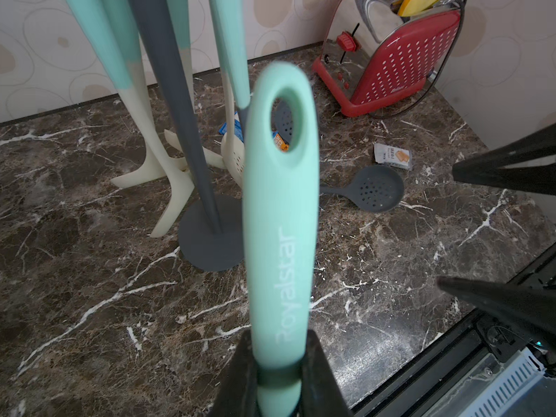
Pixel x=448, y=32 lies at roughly 48.4 cm from the camera.
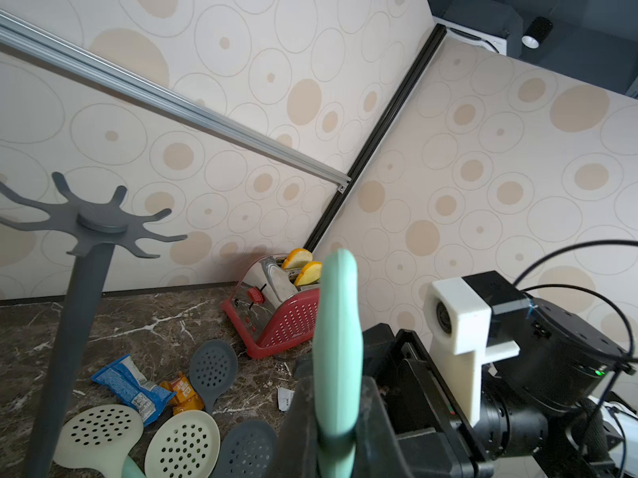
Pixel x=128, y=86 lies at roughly 42.8 cm from the camera.
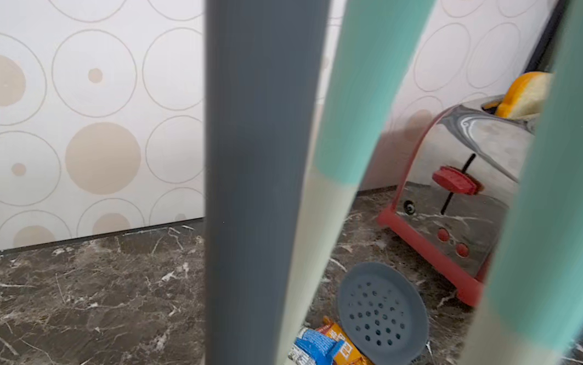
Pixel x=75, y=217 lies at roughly 48.7 cm from the camera.
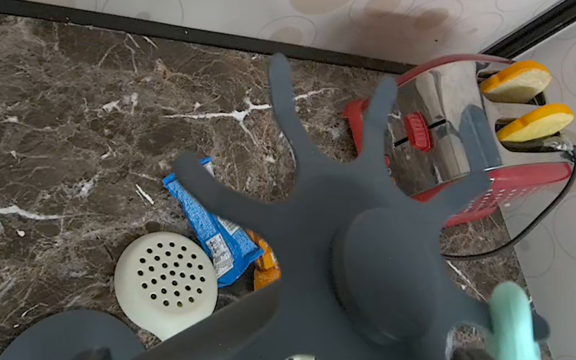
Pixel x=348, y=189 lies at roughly 11.5 cm from the camera.
